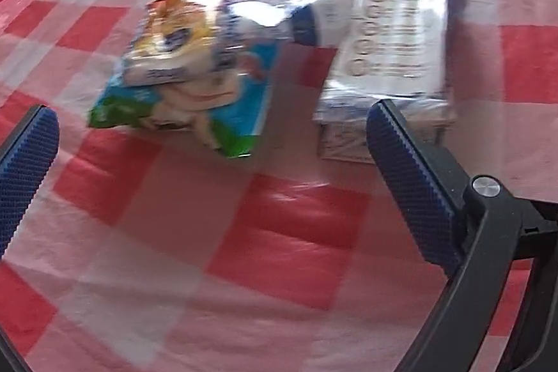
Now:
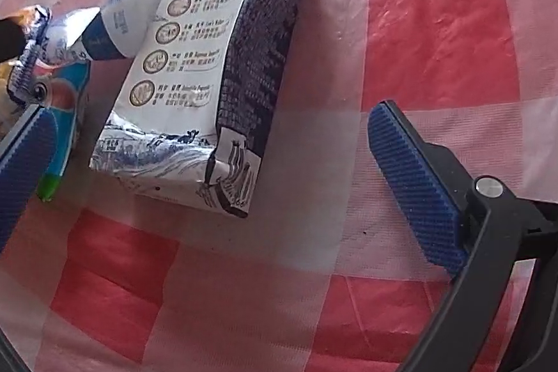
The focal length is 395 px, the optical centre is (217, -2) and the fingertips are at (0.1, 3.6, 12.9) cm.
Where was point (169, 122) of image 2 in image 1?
[393, 87]
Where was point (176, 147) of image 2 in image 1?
[409, 100]
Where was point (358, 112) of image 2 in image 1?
[502, 102]
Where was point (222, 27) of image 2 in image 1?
[422, 28]
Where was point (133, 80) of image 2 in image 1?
[346, 58]
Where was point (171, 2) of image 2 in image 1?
[366, 8]
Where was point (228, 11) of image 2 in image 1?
[423, 20]
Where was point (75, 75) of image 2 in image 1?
[265, 52]
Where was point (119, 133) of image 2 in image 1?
[346, 93]
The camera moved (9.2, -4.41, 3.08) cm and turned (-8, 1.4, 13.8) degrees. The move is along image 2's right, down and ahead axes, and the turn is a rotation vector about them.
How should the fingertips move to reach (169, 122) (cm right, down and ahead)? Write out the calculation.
Same point in image 1: (393, 87)
Lens distortion: too large to triangulate
Estimated depth ≈ 12.8 cm
Right of the camera ≈ -1.6 cm
Down from the camera ≈ 4.2 cm
Offset = (right, down, depth) - fingertips = (-1.6, 4.2, 12.8) - (0.1, 3.6, 12.9) = (-1.7, 0.6, -0.1) cm
Would closing now pinch that exact spot? yes
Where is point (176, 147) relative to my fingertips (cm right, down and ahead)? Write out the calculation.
Same point in image 1: (409, 100)
Lens distortion: too large to triangulate
Estimated depth ≈ 11.5 cm
Right of the camera ≈ -1.3 cm
Down from the camera ≈ 4.6 cm
Offset = (right, down, depth) - fingertips = (-1.3, 4.6, 11.5) - (0.1, 3.6, 12.9) = (-1.4, 1.0, -1.4) cm
Would closing now pinch that exact spot? yes
